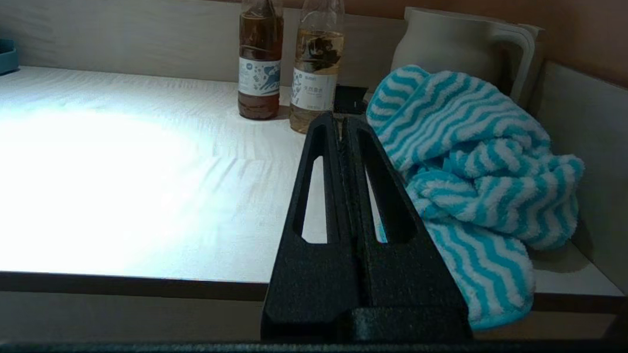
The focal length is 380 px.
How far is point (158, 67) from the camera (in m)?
0.740
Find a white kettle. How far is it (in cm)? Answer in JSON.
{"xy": [450, 41], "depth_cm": 45.0}
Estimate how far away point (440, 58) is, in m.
0.457
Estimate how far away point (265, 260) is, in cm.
30.9
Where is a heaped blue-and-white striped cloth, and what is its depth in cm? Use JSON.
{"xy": [489, 183], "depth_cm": 33.7}
